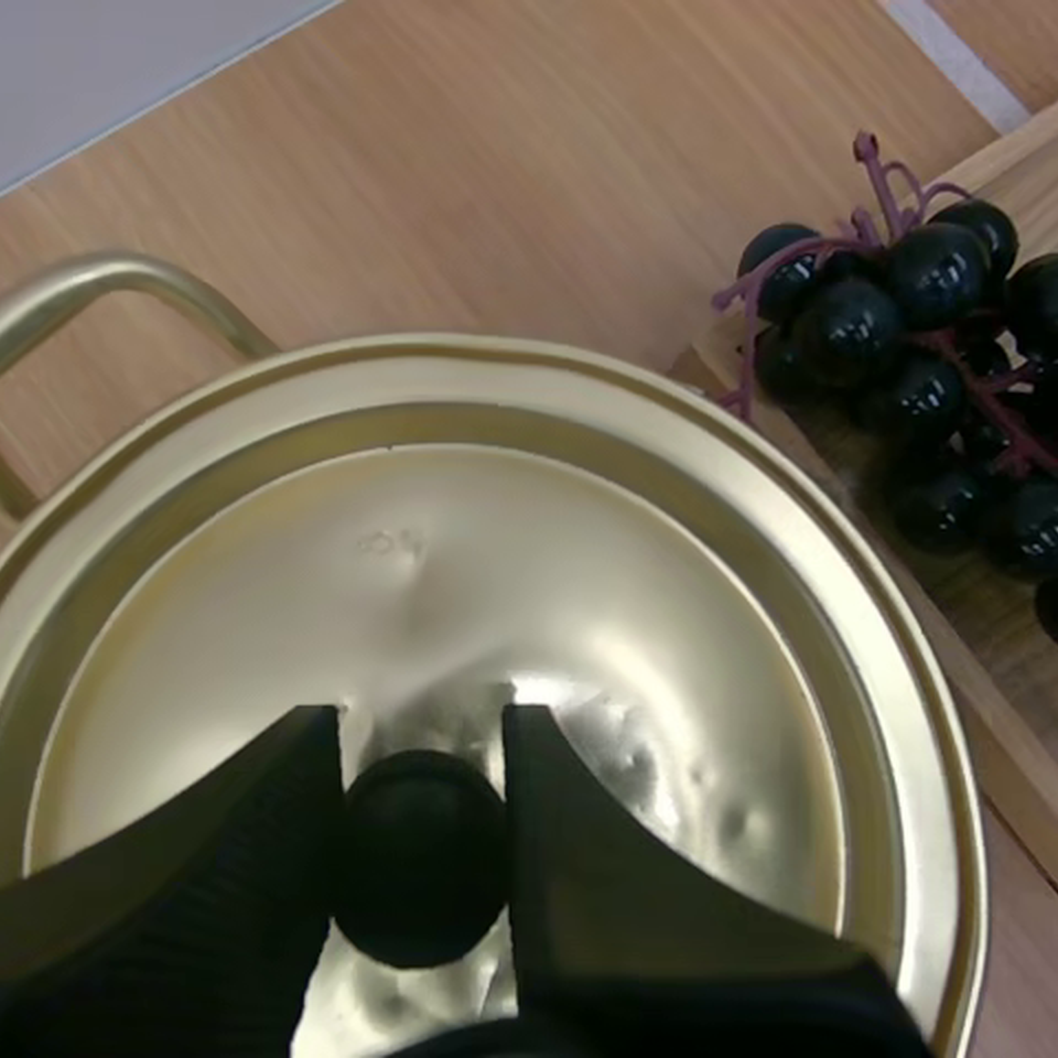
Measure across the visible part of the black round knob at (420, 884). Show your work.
Real span ≈ 2.8 cm
Edge pixels: (420, 750), (420, 968)
Span in the image = 968 − 750 = 218 px
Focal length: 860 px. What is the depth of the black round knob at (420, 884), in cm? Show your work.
Distance from the camera = focal length × real span / span in the image = 860 × 2.8 / 218 = 11.0 cm
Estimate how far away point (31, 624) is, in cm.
13.9
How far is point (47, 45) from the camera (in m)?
0.245
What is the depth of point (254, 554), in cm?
14.4
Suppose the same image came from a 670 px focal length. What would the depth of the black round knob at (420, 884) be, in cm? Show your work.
Distance from the camera = focal length × real span / span in the image = 670 × 2.8 / 218 = 8.6 cm
